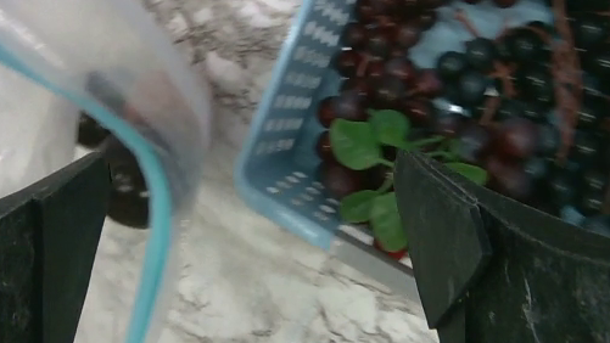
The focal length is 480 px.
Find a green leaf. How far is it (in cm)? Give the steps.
Position in the image: (353, 145)
Edge pixels: (331, 144), (378, 144)
Size in pixels = 378 − 331 = 47 px
Physical size ≈ 2.5 cm
Distance from the camera = focal length × physical size ÷ size in pixels = 480 × 2.5 ÷ 47 = 25.5 cm
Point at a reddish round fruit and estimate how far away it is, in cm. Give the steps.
Position in the image: (340, 181)
Edge pixels: (318, 172), (358, 190)
Size in pixels = √((358 − 318)² + (190 − 172)²) = 44 px
Physical size ≈ 2.4 cm
Distance from the camera = focal length × physical size ÷ size in pixels = 480 × 2.4 ÷ 44 = 26.2 cm
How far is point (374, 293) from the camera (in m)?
0.324
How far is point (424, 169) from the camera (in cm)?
12.3
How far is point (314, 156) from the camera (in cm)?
33.1
